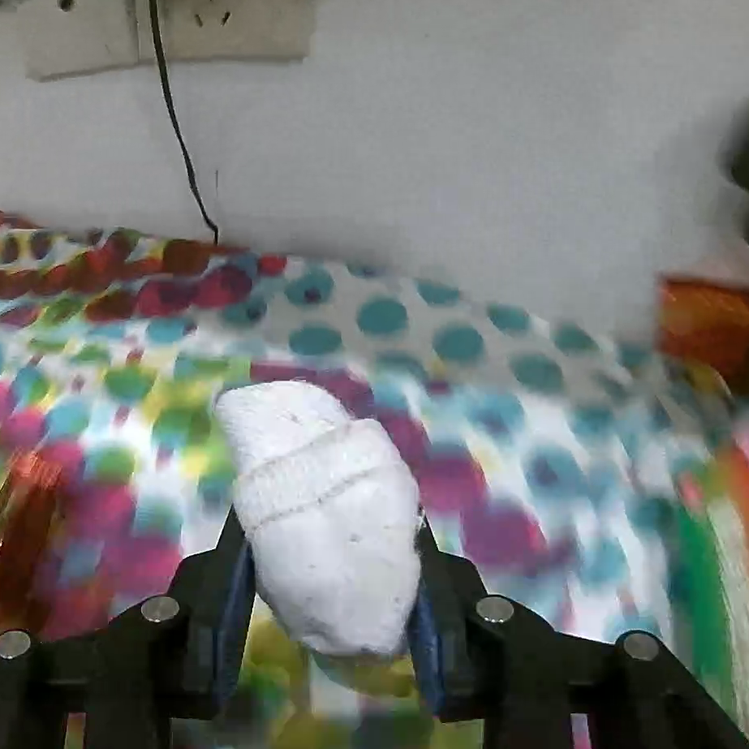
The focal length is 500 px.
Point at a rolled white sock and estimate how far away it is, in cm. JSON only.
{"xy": [320, 510], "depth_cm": 9.3}
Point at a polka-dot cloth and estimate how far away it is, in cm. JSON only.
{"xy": [410, 322], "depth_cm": 22.2}
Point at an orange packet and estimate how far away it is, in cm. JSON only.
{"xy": [715, 322], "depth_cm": 20.9}
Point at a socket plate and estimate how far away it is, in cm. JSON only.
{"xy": [199, 23], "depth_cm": 18.6}
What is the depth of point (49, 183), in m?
0.278
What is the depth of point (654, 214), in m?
0.200
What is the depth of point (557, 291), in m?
0.247
